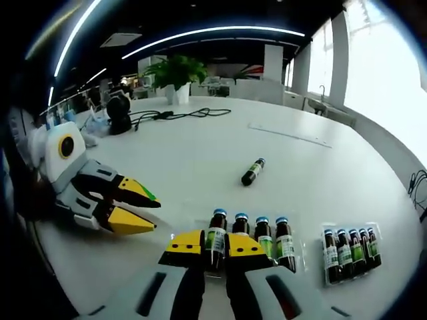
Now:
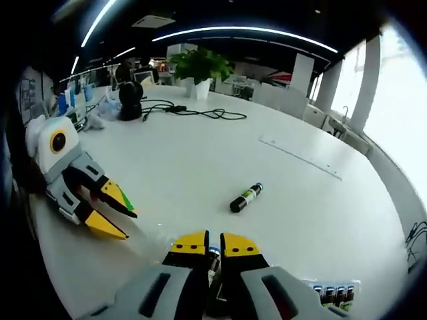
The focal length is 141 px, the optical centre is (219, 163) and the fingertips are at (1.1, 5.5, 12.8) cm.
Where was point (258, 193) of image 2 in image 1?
[262, 166]
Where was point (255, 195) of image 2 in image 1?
[260, 167]
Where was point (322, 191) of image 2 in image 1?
[317, 159]
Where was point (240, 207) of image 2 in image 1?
[251, 179]
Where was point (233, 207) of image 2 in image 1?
[245, 180]
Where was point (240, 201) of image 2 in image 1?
[249, 174]
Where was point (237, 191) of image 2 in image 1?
[243, 168]
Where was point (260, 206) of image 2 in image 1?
[267, 177]
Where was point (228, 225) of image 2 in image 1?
[244, 196]
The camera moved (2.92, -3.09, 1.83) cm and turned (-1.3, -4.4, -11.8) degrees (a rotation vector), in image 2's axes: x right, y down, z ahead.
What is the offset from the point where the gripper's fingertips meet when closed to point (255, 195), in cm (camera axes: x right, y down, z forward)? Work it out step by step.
Match in image 1: (260, 167)
Lens distortion: small
Corrected for the turn = (260, 167) rotated by (1.3, 4.4, 11.8) degrees = (270, 174)
Parallax in y = 174 - 195 = -21 px
Pixels from centre = 174 - 163 = 11 px
Depth = (focal length × move down - pixels from centre × move ahead) / parallax = (141 × (-3.09) - 11 × 1.83) / (-21) = (-435.69 - 20.13) / (-21) = -455.82 / (-21) = 21.7 cm
Right of the camera ≈ 5.8 cm
Down from the camera ≈ 5.1 cm
Offset = (right, down, depth) - fingertips = (5.8, 5.1, 21.7) - (1.1, 5.5, 12.8) = (4.7, -0.4, 8.9) cm
Is that point where the fingertips would close? no
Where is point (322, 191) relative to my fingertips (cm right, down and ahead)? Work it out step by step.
Match in image 1: (317, 159)
Lens distortion: too large to triangulate
Depth ≈ 25.5 cm
Right of the camera ≈ 23.7 cm
Down from the camera ≈ 6.4 cm
Offset = (right, down, depth) - fingertips = (23.7, 6.4, 25.5) - (1.1, 5.5, 12.8) = (22.6, 0.9, 12.7) cm
Is that point where the fingertips would close? no
